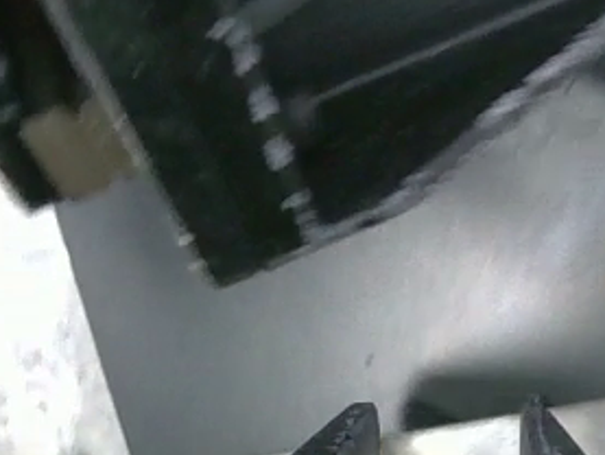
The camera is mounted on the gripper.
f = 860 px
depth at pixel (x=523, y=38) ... 8.4 cm
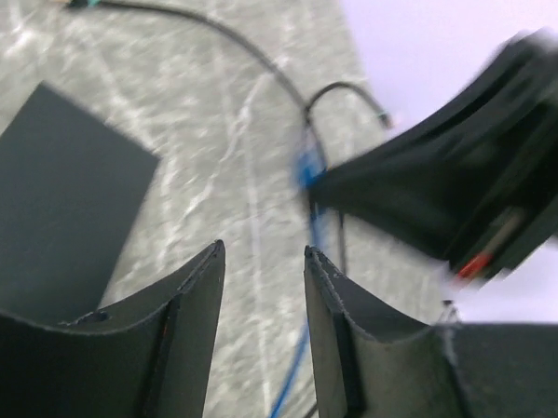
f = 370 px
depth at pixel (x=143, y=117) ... 33.1 cm
